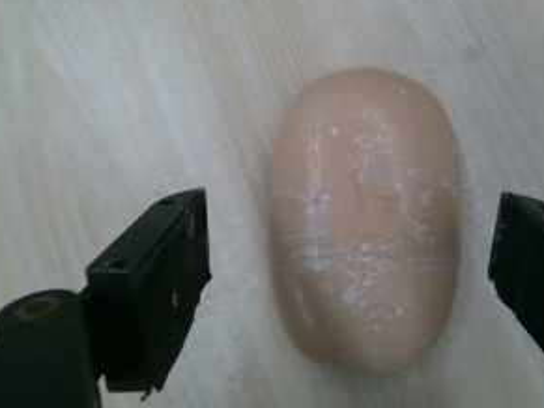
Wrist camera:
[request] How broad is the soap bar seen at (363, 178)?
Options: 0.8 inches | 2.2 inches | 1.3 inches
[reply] 2.2 inches
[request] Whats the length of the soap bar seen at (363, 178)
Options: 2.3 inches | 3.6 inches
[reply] 3.6 inches
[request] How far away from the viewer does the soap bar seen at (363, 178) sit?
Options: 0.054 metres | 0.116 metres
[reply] 0.116 metres
